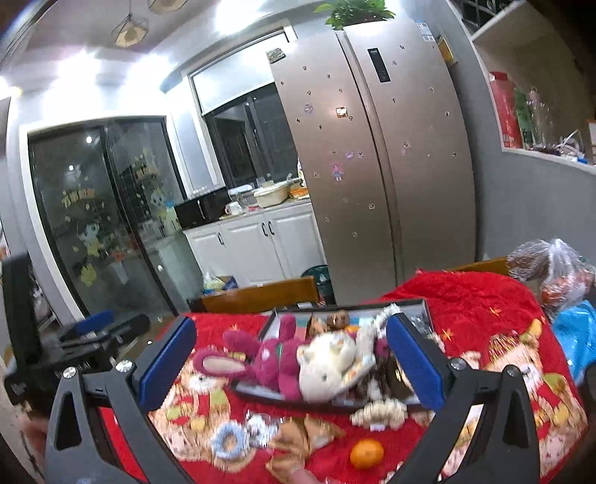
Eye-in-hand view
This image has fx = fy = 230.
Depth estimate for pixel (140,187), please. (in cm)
Around 170.1 centimetres

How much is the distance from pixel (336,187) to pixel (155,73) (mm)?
Around 2302 millimetres

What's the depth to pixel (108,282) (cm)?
Around 133.3 centimetres

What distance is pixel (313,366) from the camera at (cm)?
Around 25.3 centimetres

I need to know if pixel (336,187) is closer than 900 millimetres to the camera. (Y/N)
N

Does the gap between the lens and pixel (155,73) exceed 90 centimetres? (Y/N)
Y

